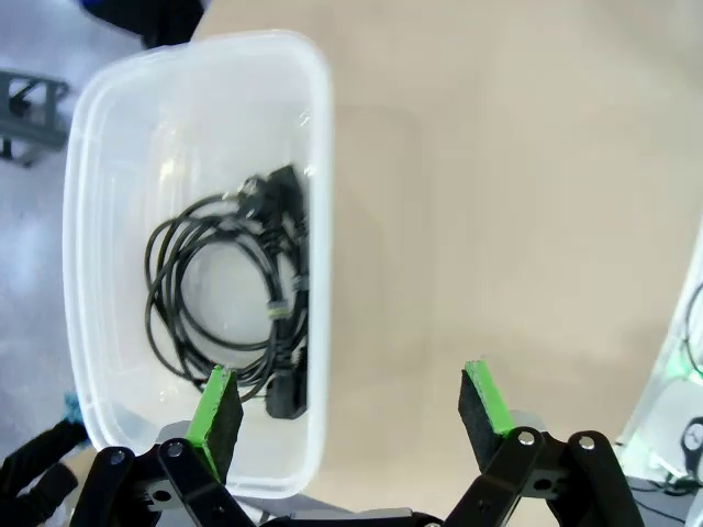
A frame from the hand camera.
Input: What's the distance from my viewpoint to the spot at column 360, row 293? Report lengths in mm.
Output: 362
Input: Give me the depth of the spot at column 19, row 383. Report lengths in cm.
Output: 145.2
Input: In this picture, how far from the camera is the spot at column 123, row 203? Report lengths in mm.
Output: 325
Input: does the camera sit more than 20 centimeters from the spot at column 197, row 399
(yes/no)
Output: Yes
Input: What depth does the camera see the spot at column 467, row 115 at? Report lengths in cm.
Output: 33.7
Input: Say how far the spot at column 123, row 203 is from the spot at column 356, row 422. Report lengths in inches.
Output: 12.1
